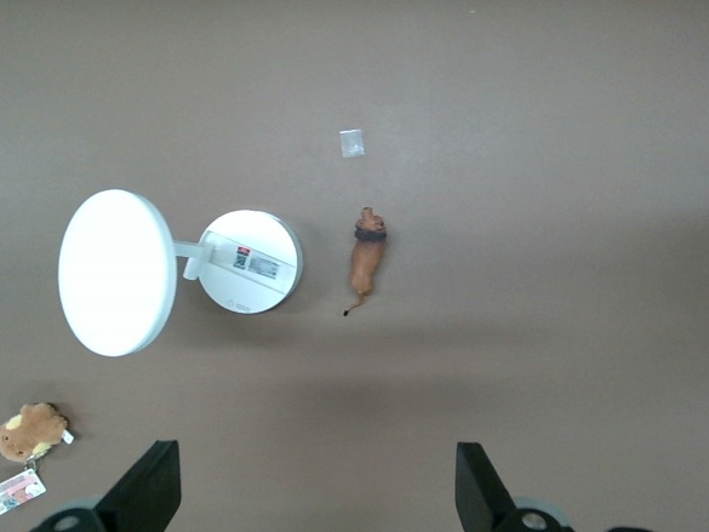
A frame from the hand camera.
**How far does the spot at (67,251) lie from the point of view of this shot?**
~34.2 centimetres

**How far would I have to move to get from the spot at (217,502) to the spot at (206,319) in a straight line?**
~23.8 centimetres

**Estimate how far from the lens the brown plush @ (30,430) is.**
~56.3 centimetres

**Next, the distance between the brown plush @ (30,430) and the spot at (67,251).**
~35.8 centimetres

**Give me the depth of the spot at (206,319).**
~57.0 centimetres

